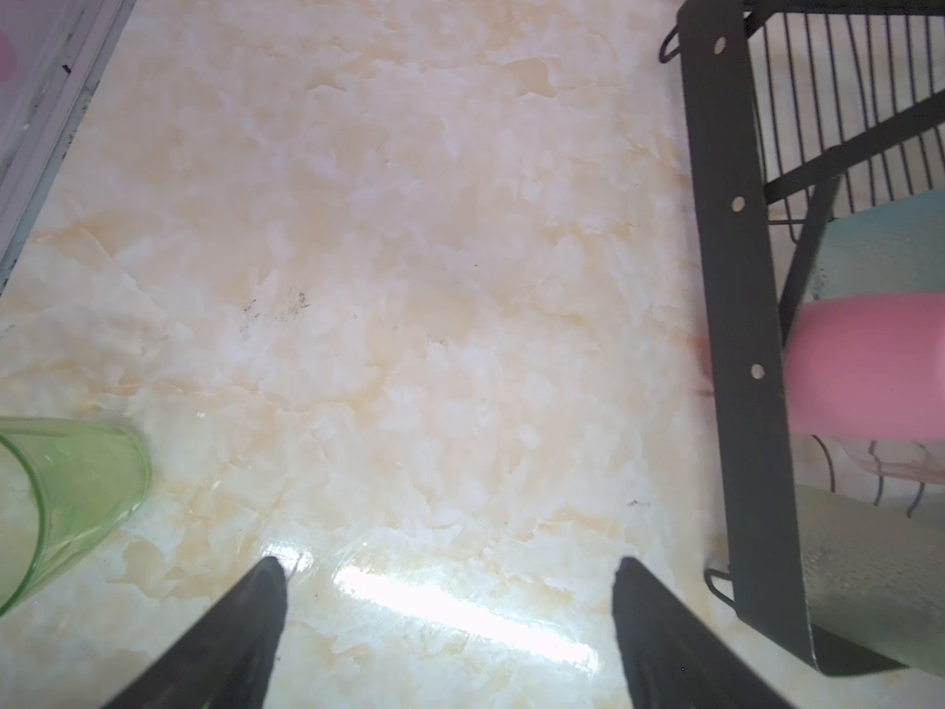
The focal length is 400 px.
**Question:** How should I move, left or right, to get my gripper in line with the translucent yellow-green cup? Return JSON.
**Answer:** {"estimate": "left"}

**Question:** how far till the fingertips are even with the translucent yellow-green cup
In inches, please. Return JSON.
**Answer:** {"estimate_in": 4.5}

